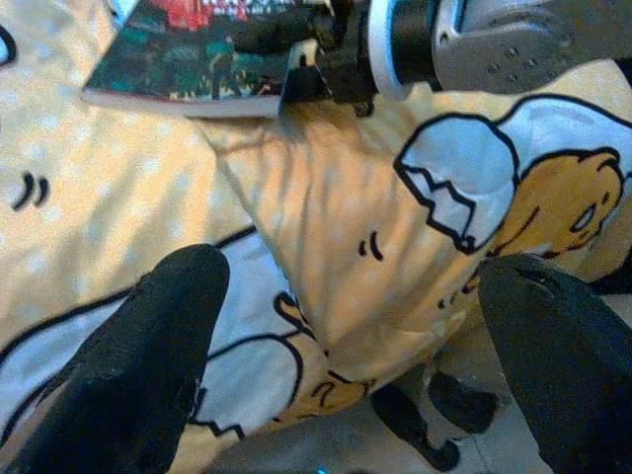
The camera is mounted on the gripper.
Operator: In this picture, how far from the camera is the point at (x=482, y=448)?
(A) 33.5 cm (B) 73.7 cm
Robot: B
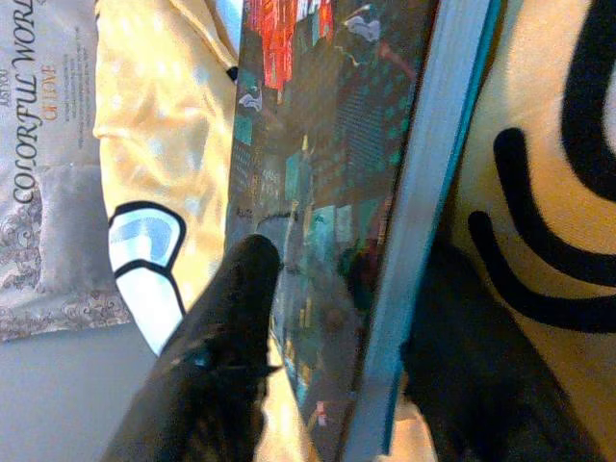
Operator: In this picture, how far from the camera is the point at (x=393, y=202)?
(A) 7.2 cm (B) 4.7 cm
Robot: A
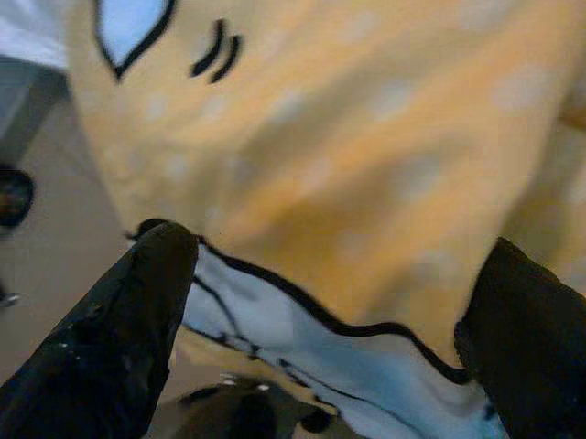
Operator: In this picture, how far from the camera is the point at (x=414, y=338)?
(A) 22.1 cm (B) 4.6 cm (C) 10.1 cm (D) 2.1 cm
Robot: C
